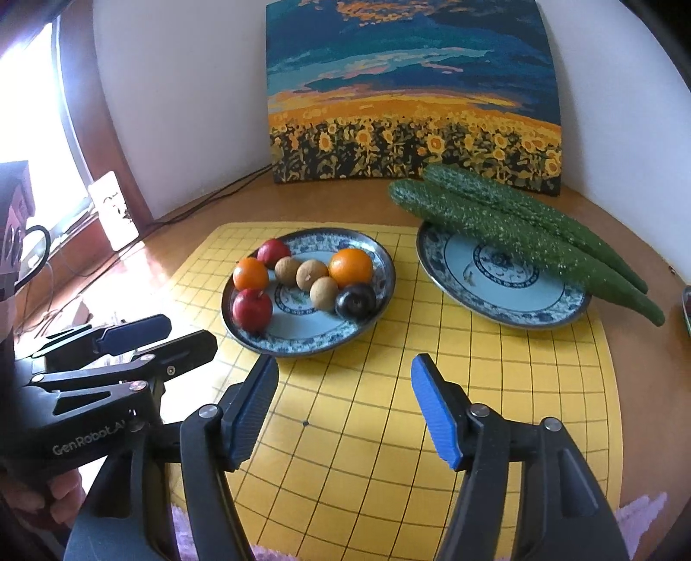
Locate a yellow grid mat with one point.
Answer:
[494, 381]

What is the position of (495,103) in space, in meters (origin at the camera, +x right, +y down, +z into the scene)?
(0.225, -0.281, 0.278)

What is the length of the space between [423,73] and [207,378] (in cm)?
46.8

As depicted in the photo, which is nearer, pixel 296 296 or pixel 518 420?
pixel 518 420

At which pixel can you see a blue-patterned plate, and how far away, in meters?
[380,263], 0.226 meters

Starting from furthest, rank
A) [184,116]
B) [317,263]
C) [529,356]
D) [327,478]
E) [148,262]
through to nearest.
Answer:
[184,116] → [148,262] → [317,263] → [529,356] → [327,478]

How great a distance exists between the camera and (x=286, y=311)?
0.21 meters

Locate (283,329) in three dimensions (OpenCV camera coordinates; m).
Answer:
(-0.047, 0.030, 0.199)

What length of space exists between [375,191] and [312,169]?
12.3 centimetres

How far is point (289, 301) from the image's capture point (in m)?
0.22

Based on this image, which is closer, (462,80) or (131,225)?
(462,80)

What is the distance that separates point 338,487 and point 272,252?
19.2cm

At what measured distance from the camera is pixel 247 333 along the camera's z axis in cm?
19.2

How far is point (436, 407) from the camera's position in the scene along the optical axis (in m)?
0.08

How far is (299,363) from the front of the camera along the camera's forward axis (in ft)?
0.59

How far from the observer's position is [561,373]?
137 mm

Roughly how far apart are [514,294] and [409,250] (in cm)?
10.7

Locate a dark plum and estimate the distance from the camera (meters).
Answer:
(356, 302), 0.176 meters

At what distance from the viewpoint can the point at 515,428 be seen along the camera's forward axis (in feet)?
0.22

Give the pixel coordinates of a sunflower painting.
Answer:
[410,95]

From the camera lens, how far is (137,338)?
5.37 inches
